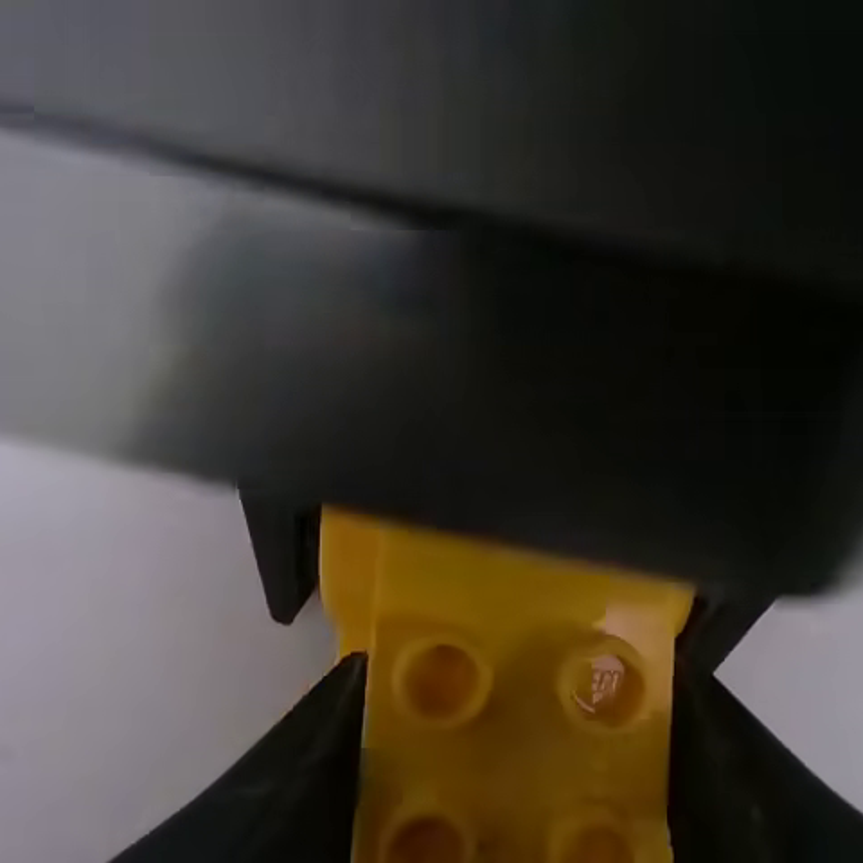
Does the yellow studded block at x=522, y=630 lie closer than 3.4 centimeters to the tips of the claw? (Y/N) Y.
